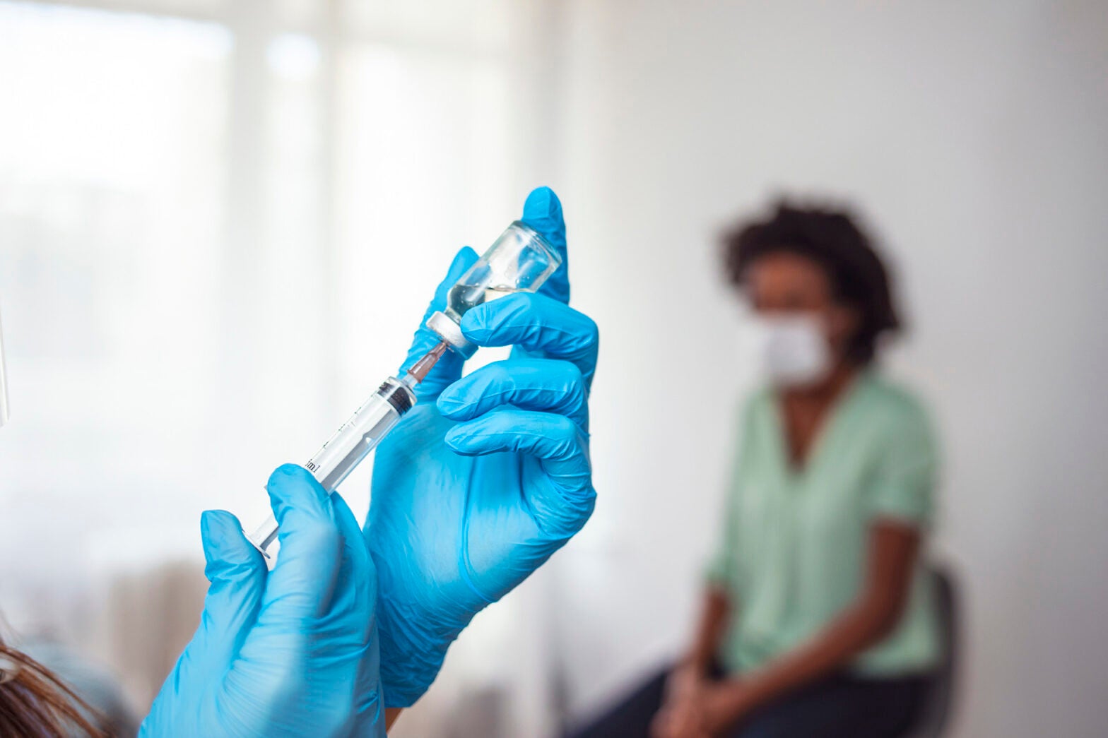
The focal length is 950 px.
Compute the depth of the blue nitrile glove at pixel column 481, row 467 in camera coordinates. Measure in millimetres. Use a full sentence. In camera coordinates, the blue nitrile glove at pixel column 481, row 467 has a depth of 355 millimetres.
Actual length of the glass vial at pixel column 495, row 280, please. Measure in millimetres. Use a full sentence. The real-world length of the glass vial at pixel column 495, row 280 comes to approximately 49 millimetres.
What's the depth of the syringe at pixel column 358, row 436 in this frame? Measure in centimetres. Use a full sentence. Looking through the camera, the syringe at pixel column 358, row 436 is about 32 centimetres away.
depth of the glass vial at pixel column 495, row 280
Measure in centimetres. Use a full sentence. The glass vial at pixel column 495, row 280 has a depth from the camera of 33 centimetres.
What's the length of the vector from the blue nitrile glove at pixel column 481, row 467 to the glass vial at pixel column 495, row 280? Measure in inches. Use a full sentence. Between the blue nitrile glove at pixel column 481, row 467 and the glass vial at pixel column 495, row 280, the distance is 3 inches.
